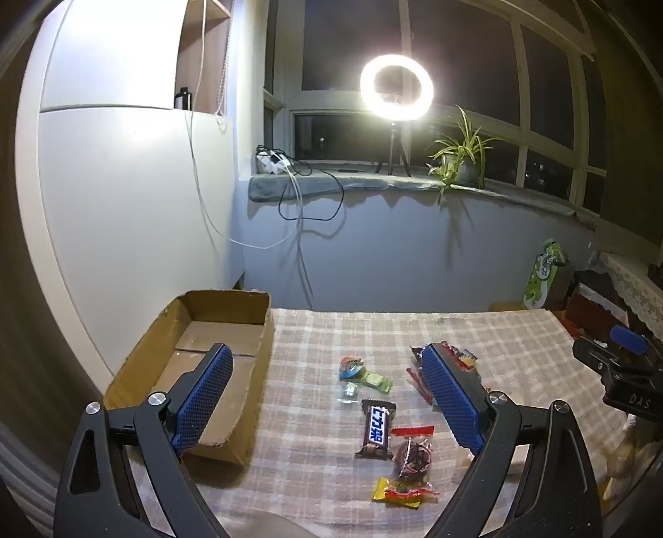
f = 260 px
Q1. If you stretched a string from the spot at pixel 131,189 straight to the spot at pixel 393,82, how long would it be (inches)? Reply in plain English.
A1. In the real scene, the spot at pixel 131,189 and the spot at pixel 393,82 are separated by 39.8 inches, point to point.

Q2. Give the depth of the spot at pixel 264,264 relative to the camera. Give it in inches. Reply in plain English.
A2. The distance between the camera and the spot at pixel 264,264 comes out to 33.8 inches.

Q3. Can you tell how far the spot at pixel 131,189 is from the camera (inches)? Reply in plain English.
A3. The spot at pixel 131,189 is at a depth of 12.0 inches.

Q4. Give me the range from the camera to the spot at pixel 332,387. Give it in inches. Reply in plain English.
A4. The spot at pixel 332,387 appears at a camera distance of 12.1 inches.

Q5. How much farther than the spot at pixel 231,463 is the spot at pixel 393,82 from the camera (inches)? Reply in plain English.
A5. Measured from the camera, the spot at pixel 393,82 sits behind the spot at pixel 231,463 by 23.8 inches.

Q6. What is the distance between the camera and the spot at pixel 297,141 (inches)? Reply in plain English.
A6. The range from the camera to the spot at pixel 297,141 is 53.8 inches.

Q7. From this vantage point, how far off is the spot at pixel 315,399 (inches)? Reply in plain English.
A7. In this image, the depth of the spot at pixel 315,399 is roughly 11.4 inches.

Q8. Measure the straight-line distance from the spot at pixel 315,399 to the spot at pixel 264,264. Give it in inches. Reply in plain English.
A8. The vector from the spot at pixel 315,399 to the spot at pixel 264,264 has a length of 24.9 inches.

